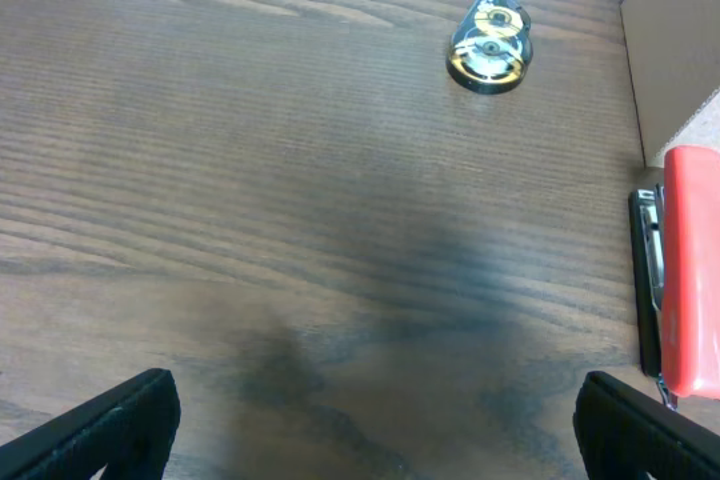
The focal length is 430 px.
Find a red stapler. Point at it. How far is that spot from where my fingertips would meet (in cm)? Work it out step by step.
Where the fingertips would meet: at (369, 393), depth ≈ 9.5 cm
Red stapler: at (683, 227), depth ≈ 16.4 cm
Forward = object depth - fingertip depth = 16.4 - 9.5 = 6.9 cm
Right of the fingertips ≈ 11.9 cm
Down from the fingertips ≈ -3.9 cm
Total distance = √(forward² + right² + down²) = √(6.9² + 11.9² + (-3.9)²) = 14.3 cm
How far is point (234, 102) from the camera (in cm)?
23.7
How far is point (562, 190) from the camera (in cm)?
21.4
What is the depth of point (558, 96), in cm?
24.4
